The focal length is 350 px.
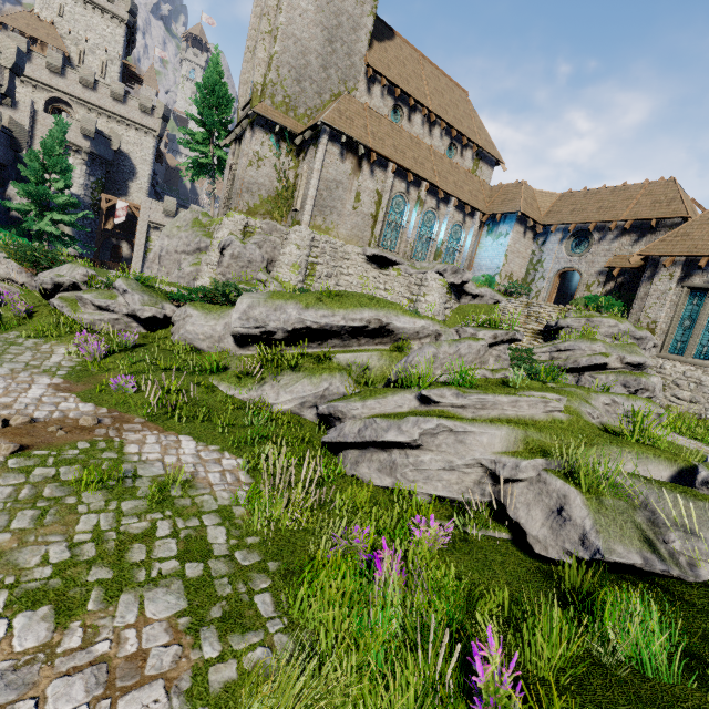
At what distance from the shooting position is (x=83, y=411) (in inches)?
297

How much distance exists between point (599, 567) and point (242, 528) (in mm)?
4986

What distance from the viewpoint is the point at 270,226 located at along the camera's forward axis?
22359mm

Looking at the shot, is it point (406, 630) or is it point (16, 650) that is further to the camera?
point (406, 630)

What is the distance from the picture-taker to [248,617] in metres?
3.83

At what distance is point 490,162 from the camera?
104 feet

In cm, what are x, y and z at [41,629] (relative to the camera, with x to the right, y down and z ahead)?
(-288, 254, 327)

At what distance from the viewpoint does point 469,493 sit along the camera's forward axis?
6.63 meters

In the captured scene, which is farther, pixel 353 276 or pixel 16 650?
pixel 353 276

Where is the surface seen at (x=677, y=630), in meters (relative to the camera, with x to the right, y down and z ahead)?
(3.20, 2.74, 3.51)

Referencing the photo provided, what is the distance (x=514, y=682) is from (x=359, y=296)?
1025 cm

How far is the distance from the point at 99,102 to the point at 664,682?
6238cm

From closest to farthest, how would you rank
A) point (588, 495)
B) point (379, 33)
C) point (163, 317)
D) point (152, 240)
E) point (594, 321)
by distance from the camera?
point (588, 495)
point (163, 317)
point (594, 321)
point (379, 33)
point (152, 240)

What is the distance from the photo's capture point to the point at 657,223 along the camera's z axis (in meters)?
21.7

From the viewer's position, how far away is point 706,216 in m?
18.5

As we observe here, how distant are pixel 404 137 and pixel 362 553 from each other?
86.9 feet

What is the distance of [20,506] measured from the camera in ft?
15.2

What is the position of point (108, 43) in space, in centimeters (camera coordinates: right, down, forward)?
(-3572, -4503, 5138)

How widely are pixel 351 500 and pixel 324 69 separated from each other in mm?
26186

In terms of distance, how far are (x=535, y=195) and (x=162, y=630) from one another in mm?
33729

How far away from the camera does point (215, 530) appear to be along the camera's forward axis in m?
5.08

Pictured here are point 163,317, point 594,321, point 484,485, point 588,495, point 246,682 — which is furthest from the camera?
point 594,321
